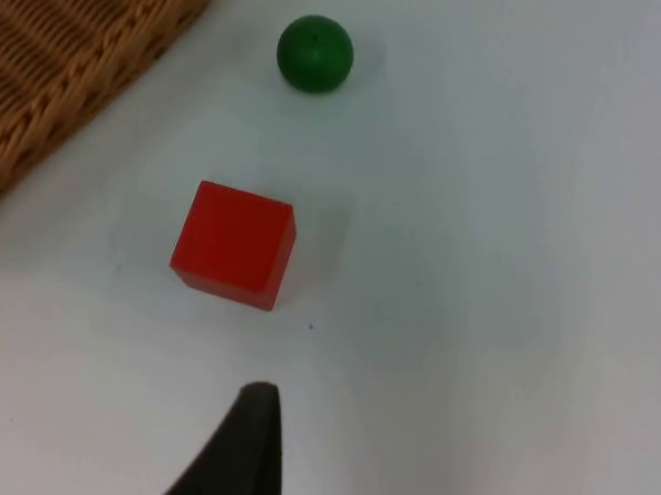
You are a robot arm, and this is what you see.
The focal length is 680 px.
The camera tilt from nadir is 18°.
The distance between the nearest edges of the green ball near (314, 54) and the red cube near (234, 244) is 0.083 meters.
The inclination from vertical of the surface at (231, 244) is 89°.
